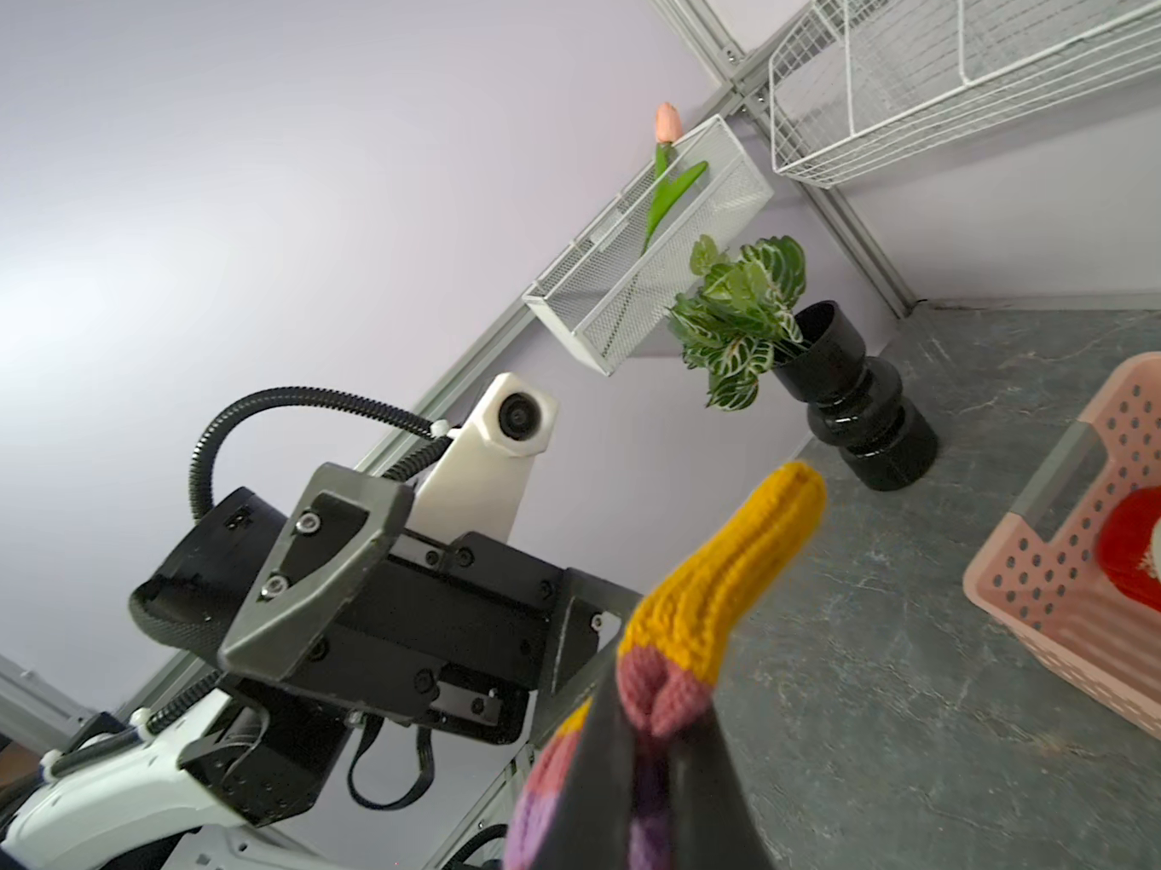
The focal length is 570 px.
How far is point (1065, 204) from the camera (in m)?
0.56
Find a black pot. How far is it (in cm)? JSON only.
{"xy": [868, 419], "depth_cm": 55.9}
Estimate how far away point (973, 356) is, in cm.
64.4
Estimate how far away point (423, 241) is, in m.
0.65
